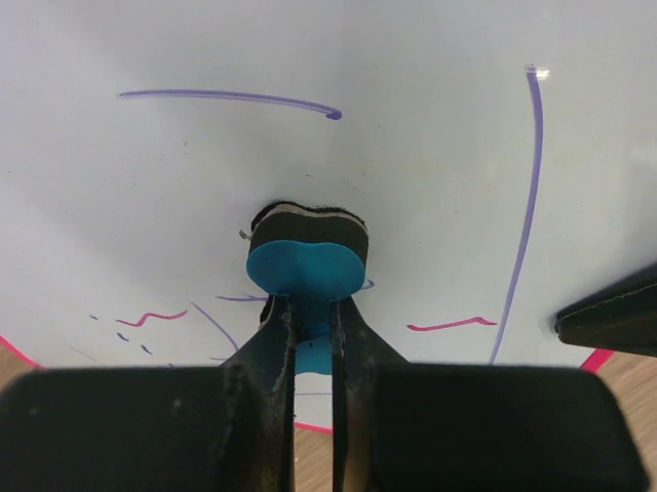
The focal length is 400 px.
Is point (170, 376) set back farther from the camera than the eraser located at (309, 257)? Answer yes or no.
No
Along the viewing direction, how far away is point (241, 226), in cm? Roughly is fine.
That's 14 centimeters.
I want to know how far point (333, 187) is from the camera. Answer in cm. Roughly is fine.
It's 12 centimeters away.
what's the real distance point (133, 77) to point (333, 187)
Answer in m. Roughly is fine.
The distance is about 0.06 meters.
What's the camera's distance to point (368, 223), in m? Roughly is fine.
It's about 0.13 meters away.
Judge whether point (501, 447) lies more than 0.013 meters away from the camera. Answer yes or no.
Yes
